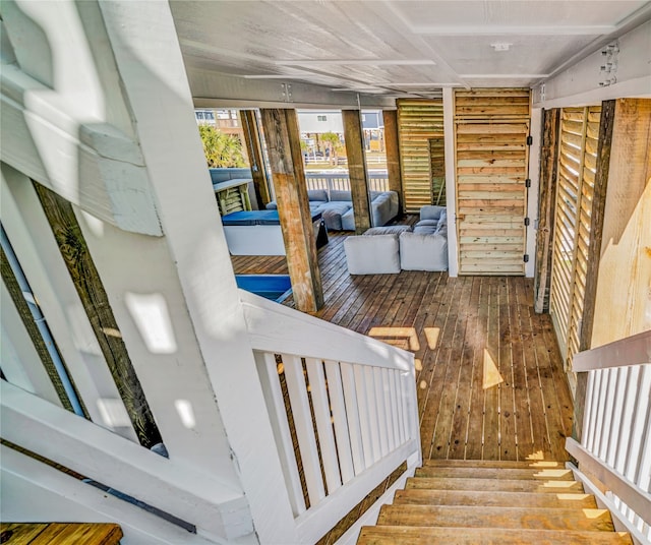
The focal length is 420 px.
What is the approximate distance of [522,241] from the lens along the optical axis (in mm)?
5477

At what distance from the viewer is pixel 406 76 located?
3.03 m

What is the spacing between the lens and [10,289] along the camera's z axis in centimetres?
66

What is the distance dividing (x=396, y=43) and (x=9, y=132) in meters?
1.32

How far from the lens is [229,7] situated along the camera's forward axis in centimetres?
98

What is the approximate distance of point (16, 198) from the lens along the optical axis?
58cm

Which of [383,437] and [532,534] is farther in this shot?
[383,437]

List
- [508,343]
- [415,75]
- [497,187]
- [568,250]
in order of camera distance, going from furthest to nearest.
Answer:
1. [497,187]
2. [508,343]
3. [568,250]
4. [415,75]

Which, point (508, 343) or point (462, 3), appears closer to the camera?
point (462, 3)

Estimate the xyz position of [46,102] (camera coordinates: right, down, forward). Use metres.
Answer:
(-0.32, -0.19, 0.48)

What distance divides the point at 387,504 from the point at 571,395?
7.29 feet

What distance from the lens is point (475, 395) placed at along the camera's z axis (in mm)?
3562

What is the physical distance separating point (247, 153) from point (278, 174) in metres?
5.28

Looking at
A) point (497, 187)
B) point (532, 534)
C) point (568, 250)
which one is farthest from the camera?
point (497, 187)

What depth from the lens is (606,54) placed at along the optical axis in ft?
5.38

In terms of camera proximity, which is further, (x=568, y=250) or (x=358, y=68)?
(x=568, y=250)

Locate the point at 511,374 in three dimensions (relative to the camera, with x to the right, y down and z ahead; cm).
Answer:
(166, 91, 376)

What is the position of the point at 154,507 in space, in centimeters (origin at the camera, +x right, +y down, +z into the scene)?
(-32, 44, 78)

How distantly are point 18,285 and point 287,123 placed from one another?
402cm

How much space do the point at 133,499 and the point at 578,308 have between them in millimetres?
3201

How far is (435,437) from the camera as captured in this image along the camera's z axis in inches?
125

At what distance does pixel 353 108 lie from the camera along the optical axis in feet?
20.7

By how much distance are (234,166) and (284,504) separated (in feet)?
42.5
